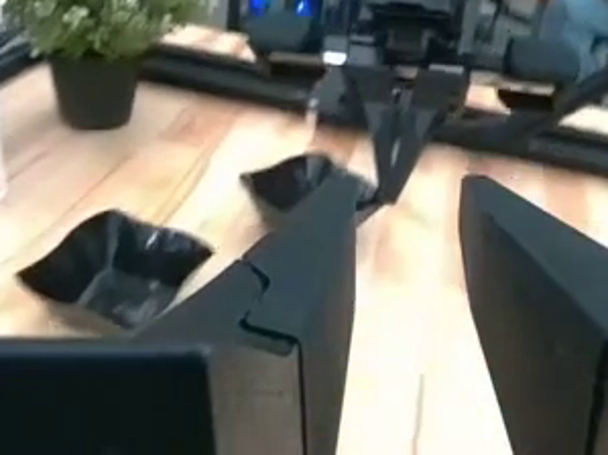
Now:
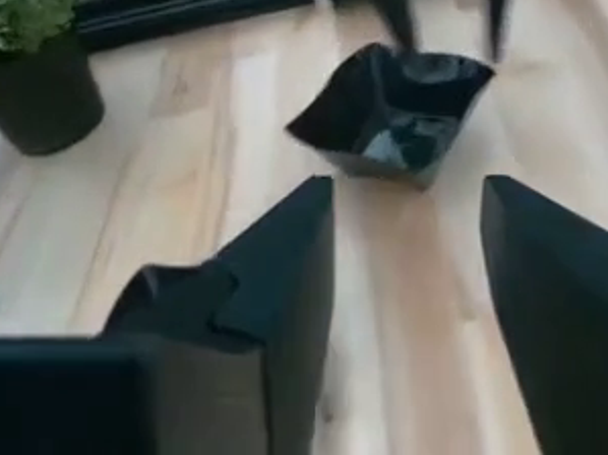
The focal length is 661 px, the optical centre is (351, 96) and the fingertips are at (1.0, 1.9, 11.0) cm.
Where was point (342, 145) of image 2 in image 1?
[277, 203]
